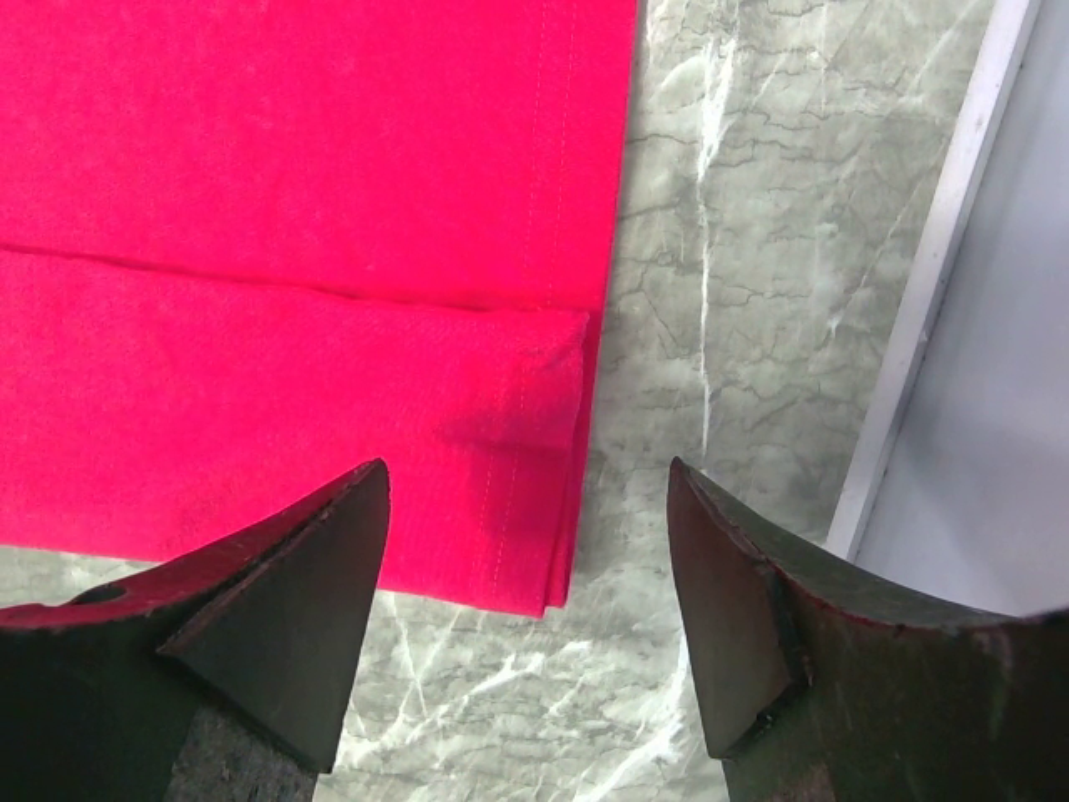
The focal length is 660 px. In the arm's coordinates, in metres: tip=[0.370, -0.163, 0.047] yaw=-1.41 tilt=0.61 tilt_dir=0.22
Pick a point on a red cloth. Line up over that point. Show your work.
Red cloth: at (403, 159)
Where the gripper would land: (531, 444)
Error right in the picture ≈ -0.032 m
Error up in the picture ≈ 0.071 m
Picture right, in the arm's axes = (cos(yaw), sin(yaw)) = (cos(-1.41), sin(-1.41)) = (0.160, -0.987)
Picture up, in the arm's axes = (-sin(yaw), cos(yaw)) = (0.987, 0.160)
Move = error right · picture right + error up · picture up = -0.032 · (0.160, -0.987) + 0.071 · (0.987, 0.160) = (0.065, 0.043) m
Target = tip + move = (0.370, -0.163) + (0.065, 0.043) = (0.435, -0.120) m
Distance to move = √(0.065² + 0.043²) = 0.078 m
Lined up before moving (within 0.02 m)? 0.078 ≥ 0.02, so no
